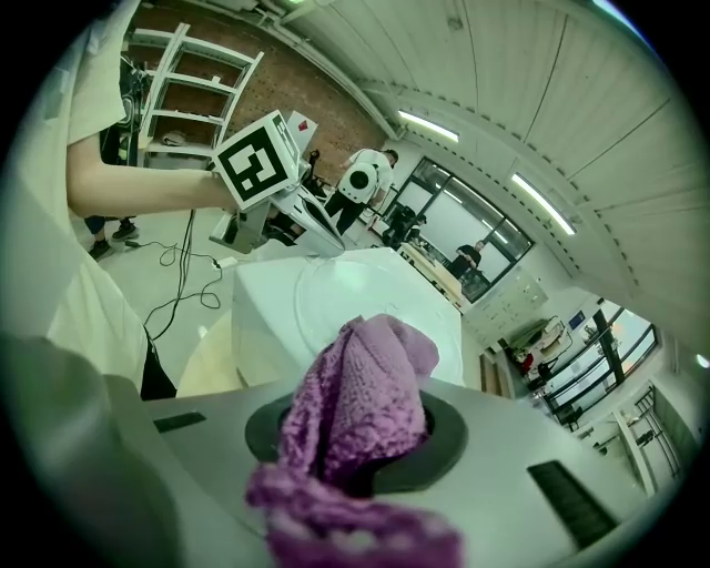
<question>Is the separation between the point at x=504, y=244 and the camera under 700 centimeters? Return a boolean.</question>
<answer>true</answer>
<question>depth from camera for the point at x=448, y=225</question>
<answer>~391 centimeters</answer>
<question>i need the depth for the point at x=409, y=179</question>
<answer>~407 centimeters</answer>
